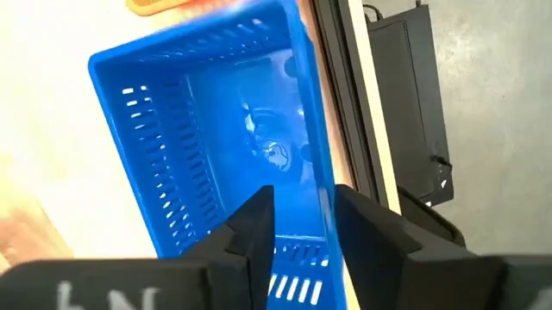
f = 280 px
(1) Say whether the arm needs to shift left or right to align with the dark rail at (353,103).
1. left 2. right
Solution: 2.
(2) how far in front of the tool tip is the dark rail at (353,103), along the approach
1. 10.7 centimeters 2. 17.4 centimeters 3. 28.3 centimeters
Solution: 1.
